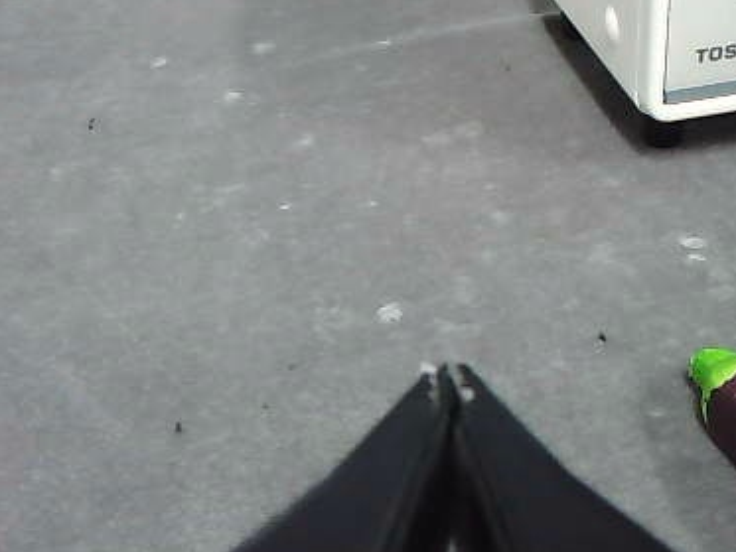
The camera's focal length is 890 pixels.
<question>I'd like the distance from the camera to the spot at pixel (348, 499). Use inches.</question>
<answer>3.6 in</answer>
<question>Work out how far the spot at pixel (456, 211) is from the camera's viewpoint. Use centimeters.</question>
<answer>39.3 cm</answer>
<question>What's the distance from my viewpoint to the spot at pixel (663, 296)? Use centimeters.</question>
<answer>32.8 cm</answer>
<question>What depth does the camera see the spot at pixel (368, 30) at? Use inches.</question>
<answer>22.8 in</answer>
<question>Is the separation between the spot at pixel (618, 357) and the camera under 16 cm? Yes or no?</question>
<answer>no</answer>
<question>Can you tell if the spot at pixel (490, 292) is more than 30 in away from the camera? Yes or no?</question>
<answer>no</answer>
